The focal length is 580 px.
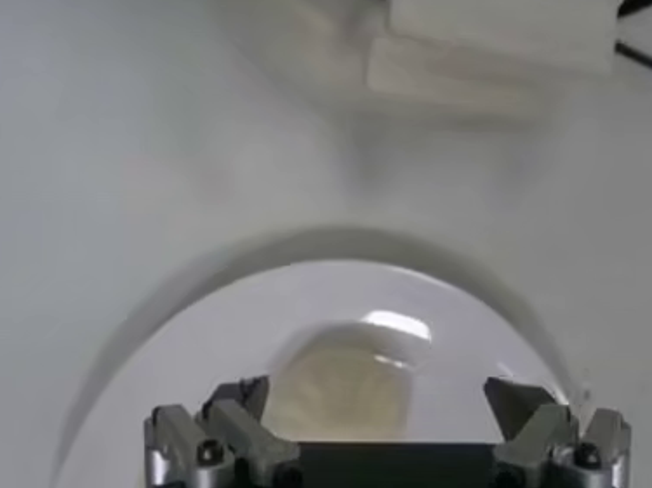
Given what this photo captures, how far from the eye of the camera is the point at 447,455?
158 mm

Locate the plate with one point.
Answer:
[139,403]

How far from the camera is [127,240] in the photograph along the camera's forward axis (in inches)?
13.71

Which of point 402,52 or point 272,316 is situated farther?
point 272,316

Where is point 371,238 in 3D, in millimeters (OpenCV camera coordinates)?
(29, -3, 368)

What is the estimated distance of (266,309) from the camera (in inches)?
13.25

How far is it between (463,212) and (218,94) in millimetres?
175

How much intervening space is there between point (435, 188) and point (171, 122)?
0.173m

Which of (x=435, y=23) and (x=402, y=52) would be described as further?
(x=402, y=52)

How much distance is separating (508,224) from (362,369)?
0.138 metres

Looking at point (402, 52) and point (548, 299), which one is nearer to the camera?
point (402, 52)

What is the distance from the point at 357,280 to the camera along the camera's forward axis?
1.129 ft

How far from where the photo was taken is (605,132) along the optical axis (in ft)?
1.316

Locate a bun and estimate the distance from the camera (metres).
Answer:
(338, 389), 0.344 metres

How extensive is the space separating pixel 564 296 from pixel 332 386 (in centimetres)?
16.7

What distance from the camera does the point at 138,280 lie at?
1.133ft

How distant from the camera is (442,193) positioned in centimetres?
37.9

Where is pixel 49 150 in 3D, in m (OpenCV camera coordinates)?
(-0.164, -0.056, 0.351)

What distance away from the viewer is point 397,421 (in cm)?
34.7
